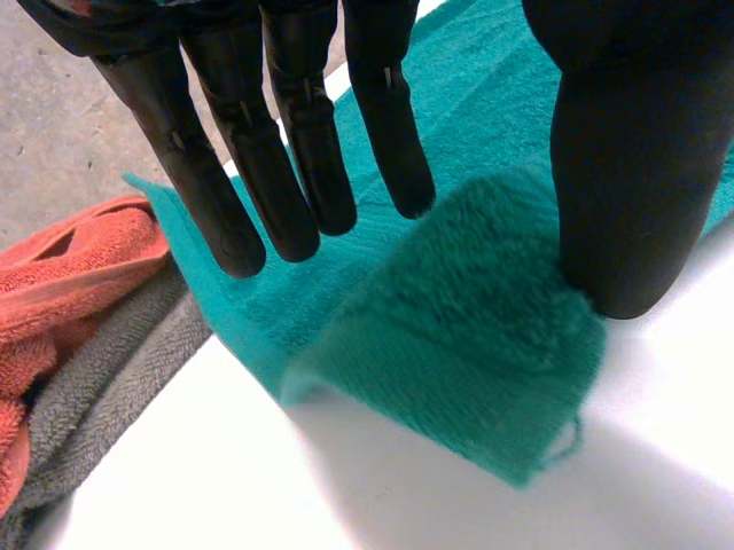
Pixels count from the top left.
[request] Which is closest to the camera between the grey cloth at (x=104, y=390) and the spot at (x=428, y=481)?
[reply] The spot at (x=428, y=481)
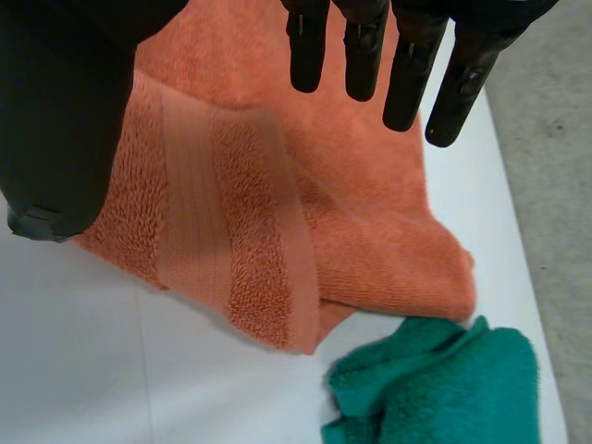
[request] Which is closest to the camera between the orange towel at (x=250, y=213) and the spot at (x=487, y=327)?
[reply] The orange towel at (x=250, y=213)
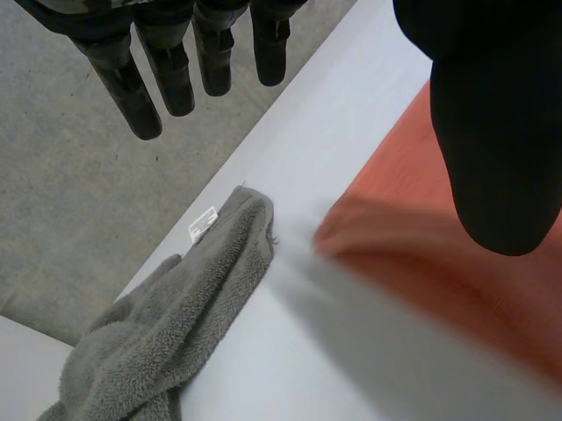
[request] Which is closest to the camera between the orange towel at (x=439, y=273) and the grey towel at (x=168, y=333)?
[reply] The orange towel
